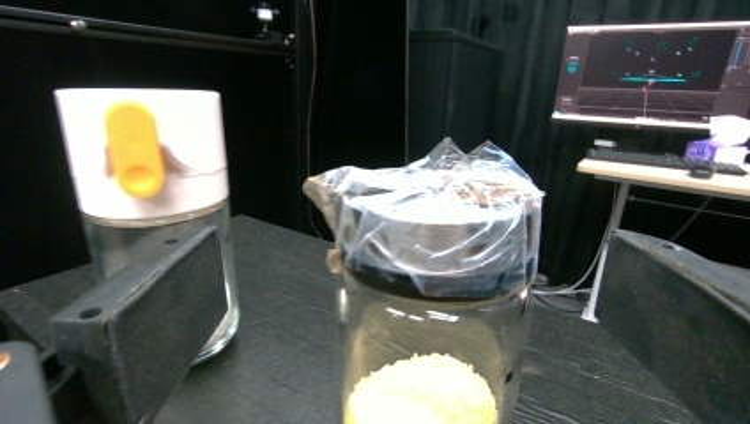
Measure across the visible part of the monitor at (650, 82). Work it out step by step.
Physical size: about 34.9 cm
Edges: (650, 25), (650, 128)
Apparent size = 128 - 25 = 103 px
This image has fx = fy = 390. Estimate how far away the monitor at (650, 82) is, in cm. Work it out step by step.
Depth = focal length * physical size / apparent size = 390 * 34.9 / 103 = 132.1 cm
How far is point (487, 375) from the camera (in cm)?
9.7
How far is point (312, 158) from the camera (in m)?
1.496
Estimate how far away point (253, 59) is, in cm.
124.1
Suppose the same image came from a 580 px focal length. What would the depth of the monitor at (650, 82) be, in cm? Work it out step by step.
Depth = focal length * physical size / apparent size = 580 * 34.9 / 103 = 196.5 cm
